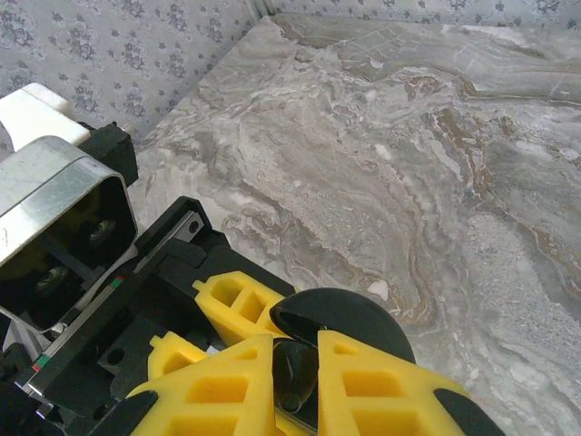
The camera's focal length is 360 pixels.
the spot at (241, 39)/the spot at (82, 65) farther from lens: spot at (241, 39)
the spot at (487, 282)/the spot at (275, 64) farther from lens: spot at (275, 64)
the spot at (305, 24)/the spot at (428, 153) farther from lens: spot at (305, 24)
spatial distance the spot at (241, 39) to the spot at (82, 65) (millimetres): 305
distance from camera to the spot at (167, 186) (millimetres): 551
